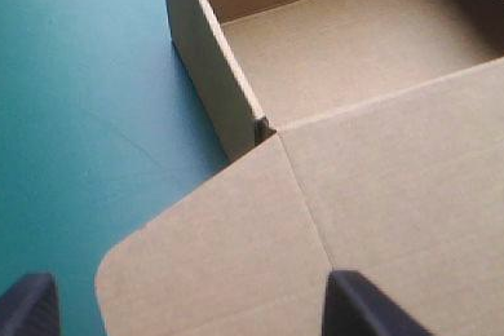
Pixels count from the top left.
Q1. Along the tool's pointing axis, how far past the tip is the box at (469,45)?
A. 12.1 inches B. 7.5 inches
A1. A

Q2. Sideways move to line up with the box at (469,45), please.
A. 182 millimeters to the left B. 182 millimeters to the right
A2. B

